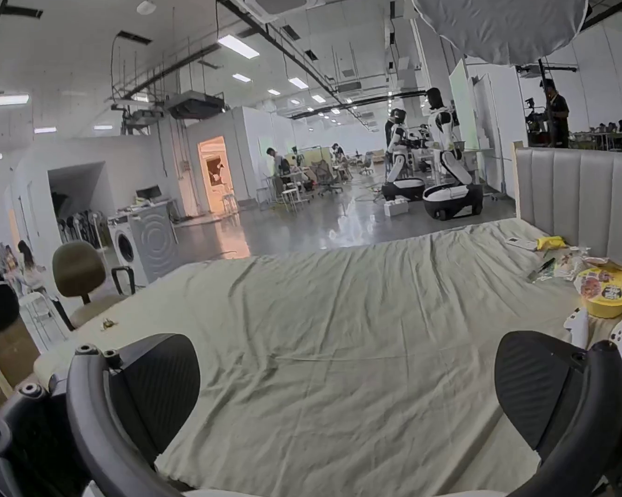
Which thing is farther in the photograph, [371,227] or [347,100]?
[347,100]

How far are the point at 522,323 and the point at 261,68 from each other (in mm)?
8557

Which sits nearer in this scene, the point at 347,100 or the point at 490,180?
the point at 490,180

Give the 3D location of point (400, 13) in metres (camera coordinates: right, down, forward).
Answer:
(2.193, -6.152, 4.732)

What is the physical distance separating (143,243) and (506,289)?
3051 millimetres

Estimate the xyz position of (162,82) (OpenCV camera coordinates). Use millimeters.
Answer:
(-4594, -4615, 5979)

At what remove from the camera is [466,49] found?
88.3 cm

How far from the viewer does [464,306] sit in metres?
0.615

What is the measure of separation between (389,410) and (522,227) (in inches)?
39.48

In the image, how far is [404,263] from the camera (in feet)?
3.170

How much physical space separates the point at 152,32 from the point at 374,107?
6.498 m

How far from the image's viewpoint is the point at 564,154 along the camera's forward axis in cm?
56.7

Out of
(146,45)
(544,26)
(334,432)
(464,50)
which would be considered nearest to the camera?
(334,432)

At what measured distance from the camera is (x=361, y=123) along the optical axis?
678.6cm

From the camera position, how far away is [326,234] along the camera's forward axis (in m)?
3.574

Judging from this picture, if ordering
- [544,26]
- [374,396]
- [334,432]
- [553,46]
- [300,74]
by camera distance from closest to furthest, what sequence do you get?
[334,432], [374,396], [544,26], [553,46], [300,74]

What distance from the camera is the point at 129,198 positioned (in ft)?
20.371

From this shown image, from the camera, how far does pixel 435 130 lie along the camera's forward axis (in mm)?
2549

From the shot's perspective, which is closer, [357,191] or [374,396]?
[374,396]

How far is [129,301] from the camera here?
114.8cm

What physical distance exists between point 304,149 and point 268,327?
7.013 metres

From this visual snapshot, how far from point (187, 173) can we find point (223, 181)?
1.234 meters

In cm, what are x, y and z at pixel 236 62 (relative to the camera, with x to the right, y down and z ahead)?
(-242.6, -538.1, 636.4)
